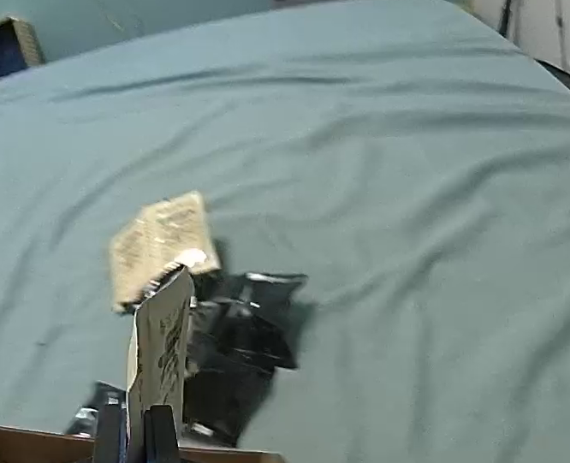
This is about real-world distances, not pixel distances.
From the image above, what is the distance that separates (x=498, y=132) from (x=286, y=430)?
0.39 meters

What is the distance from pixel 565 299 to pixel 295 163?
0.28 m

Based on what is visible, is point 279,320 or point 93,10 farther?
point 93,10

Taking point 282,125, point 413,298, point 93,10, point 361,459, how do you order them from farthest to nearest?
point 93,10, point 282,125, point 413,298, point 361,459

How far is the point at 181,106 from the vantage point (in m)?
0.67

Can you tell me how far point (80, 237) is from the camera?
0.47 m

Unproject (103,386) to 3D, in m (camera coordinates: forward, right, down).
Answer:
(0.323, -0.117, 0.102)

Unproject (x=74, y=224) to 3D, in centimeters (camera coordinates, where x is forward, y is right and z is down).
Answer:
(48.5, -20.3, -0.9)

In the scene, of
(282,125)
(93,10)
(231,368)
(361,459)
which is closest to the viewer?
(361,459)

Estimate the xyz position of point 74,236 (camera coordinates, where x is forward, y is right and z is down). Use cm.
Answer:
(47.0, -19.6, 0.3)

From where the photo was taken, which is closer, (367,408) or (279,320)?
(367,408)

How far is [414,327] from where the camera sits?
1.118ft

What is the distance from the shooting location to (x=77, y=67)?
921 millimetres

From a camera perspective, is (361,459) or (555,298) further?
(555,298)

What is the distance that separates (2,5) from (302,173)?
170.4 centimetres

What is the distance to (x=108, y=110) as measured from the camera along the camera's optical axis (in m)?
0.71

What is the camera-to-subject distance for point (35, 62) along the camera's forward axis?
171.0cm

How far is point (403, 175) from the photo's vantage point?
18.79 inches

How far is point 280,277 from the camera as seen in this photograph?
353 mm

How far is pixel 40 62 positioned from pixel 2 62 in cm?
14.6

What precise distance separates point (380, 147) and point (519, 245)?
0.18 meters

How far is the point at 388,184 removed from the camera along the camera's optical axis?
46.9 centimetres

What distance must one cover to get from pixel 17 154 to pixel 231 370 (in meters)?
0.51
